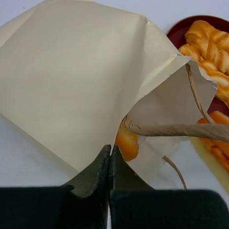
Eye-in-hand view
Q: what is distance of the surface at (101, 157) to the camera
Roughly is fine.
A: 114 mm.
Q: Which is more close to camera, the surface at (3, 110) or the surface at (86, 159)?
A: The surface at (86, 159).
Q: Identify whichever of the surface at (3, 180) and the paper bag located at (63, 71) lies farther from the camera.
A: The surface at (3, 180).
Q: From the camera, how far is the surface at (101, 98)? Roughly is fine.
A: 213 mm.
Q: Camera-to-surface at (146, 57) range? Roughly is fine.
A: 196 mm.
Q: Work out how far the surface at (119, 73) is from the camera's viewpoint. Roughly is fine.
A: 212 mm.
